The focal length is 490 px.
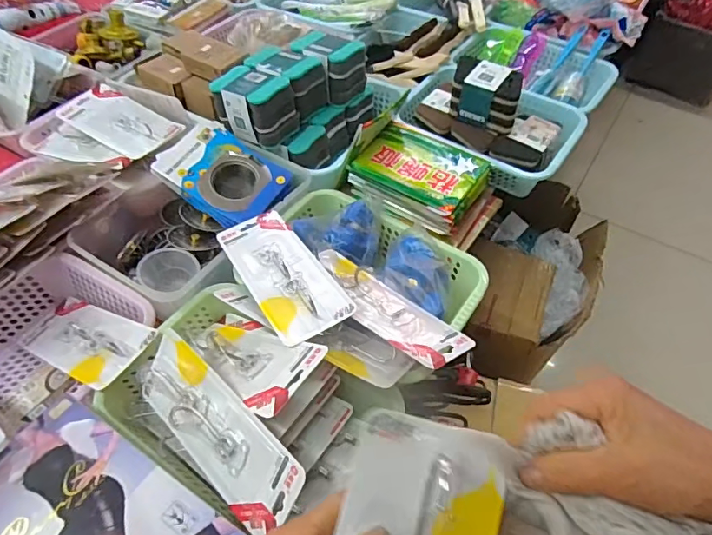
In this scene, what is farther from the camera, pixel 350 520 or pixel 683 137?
pixel 683 137

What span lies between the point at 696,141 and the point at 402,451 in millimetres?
2031

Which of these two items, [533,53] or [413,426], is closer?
[413,426]

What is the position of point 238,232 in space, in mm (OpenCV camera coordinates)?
(-162, -48, 673)

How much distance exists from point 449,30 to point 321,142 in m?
0.483

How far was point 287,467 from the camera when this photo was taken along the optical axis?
0.421 m

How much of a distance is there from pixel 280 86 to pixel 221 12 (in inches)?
22.59

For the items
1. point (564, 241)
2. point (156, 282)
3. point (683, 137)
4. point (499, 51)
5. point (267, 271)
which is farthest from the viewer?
point (683, 137)

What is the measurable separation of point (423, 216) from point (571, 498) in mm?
517

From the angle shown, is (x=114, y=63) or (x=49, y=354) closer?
(x=49, y=354)

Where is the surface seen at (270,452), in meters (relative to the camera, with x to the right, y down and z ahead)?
(-0.076, 0.165, 0.434)

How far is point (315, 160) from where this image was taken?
2.755 feet

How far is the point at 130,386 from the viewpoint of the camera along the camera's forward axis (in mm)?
579

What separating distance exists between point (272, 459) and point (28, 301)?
1.528 feet

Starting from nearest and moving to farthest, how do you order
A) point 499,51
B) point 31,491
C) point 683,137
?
point 31,491
point 499,51
point 683,137

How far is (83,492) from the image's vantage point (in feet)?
1.458

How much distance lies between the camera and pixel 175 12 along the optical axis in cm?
114.4

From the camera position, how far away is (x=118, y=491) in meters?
0.445

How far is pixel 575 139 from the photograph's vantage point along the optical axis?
2.846 feet

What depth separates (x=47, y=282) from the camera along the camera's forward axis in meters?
0.687

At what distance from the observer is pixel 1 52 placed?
88.3cm

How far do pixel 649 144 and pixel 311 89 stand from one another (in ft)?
5.381

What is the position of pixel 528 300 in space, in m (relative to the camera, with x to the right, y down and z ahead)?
(0.314, 0.061, 0.889)
